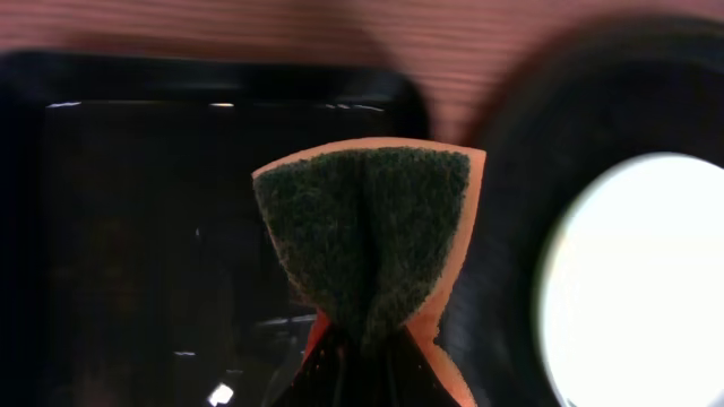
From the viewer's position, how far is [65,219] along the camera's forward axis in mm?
168

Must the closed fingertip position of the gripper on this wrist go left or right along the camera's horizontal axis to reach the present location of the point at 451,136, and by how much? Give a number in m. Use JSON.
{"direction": "right", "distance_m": 0.051}

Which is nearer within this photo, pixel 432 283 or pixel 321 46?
pixel 432 283

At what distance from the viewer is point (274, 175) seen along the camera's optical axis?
88 millimetres

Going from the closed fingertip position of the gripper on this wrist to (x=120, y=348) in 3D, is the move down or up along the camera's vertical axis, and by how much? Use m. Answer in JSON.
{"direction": "down", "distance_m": 0.035}

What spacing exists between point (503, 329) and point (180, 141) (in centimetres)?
20.4

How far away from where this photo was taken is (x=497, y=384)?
21.3 centimetres

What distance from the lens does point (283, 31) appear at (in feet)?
0.638

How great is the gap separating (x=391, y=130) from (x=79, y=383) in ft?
0.643

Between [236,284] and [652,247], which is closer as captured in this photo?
[236,284]

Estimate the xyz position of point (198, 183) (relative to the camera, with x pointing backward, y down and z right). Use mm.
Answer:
(-181, -10, -82)

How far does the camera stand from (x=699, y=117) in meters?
0.247

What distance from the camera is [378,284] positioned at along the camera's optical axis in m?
0.080

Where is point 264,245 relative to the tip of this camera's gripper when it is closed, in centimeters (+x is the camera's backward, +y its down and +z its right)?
(-9.2, -1.3, -5.1)

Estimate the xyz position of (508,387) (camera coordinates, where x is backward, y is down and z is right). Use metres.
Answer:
(-0.214, 0.108, 0.084)

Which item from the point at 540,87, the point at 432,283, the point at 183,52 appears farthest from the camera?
the point at 540,87

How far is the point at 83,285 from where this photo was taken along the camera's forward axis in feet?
0.557

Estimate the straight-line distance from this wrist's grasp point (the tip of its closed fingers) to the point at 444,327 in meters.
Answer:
0.125

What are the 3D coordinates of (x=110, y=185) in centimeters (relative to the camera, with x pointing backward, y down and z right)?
(-17.3, -0.9, -12.1)

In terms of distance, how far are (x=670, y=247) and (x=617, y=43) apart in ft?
0.450

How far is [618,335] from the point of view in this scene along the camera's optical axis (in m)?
0.230

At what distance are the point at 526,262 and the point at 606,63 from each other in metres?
0.140

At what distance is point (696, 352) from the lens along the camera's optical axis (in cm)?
24.2

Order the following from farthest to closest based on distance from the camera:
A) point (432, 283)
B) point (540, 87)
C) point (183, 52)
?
point (540, 87) → point (183, 52) → point (432, 283)

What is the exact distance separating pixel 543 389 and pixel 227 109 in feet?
0.790

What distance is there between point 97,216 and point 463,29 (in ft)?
0.720

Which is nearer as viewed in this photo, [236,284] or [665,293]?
[236,284]
